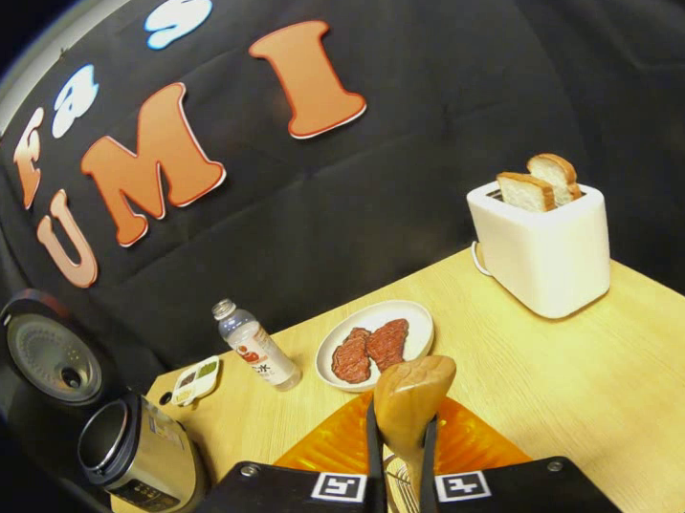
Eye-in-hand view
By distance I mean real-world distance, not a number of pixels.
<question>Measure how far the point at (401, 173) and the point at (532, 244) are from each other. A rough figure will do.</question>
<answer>roughly 37cm</answer>
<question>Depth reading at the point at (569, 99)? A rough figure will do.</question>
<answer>roughly 48cm</answer>
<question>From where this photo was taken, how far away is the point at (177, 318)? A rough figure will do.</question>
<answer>roughly 72cm</answer>
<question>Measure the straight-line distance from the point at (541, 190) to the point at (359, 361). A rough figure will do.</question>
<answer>roughly 35cm</answer>
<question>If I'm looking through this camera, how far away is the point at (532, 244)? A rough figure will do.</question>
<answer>roughly 27cm</answer>
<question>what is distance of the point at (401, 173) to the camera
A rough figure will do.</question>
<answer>roughly 59cm</answer>
